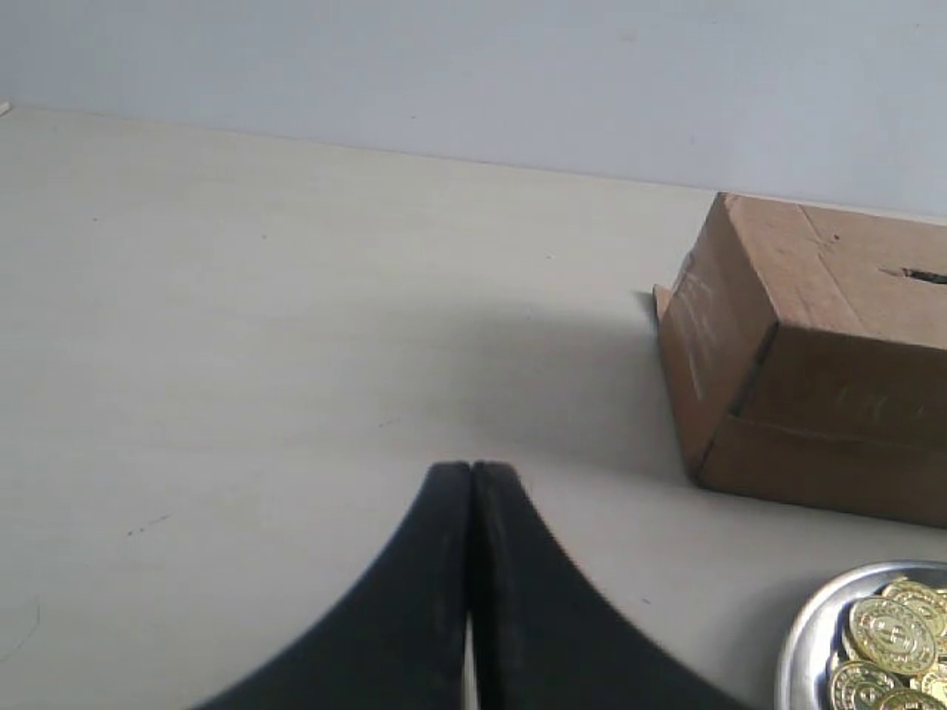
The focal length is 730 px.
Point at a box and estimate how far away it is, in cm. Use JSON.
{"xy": [829, 386], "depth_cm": 32.4}
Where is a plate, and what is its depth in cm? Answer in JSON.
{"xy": [808, 636], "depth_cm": 29.4}
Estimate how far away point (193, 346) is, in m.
0.411
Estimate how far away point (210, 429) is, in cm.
36.2
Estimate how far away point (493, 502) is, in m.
0.100
